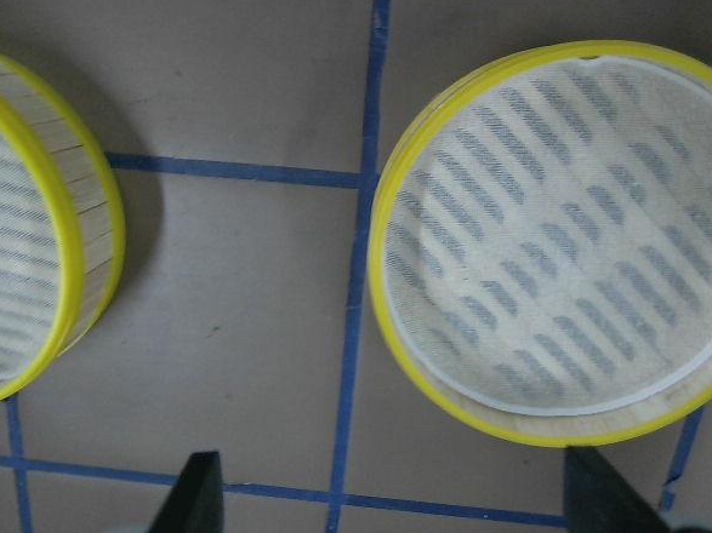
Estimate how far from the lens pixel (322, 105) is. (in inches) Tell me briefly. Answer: The depth is 13.1 in.
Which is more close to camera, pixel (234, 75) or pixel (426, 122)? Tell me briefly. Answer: Pixel (426, 122) is closest.
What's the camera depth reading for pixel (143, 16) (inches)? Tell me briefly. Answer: Pixel (143, 16) sits about 12.7 in away.
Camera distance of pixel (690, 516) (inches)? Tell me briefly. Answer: Approximately 16.1 in.
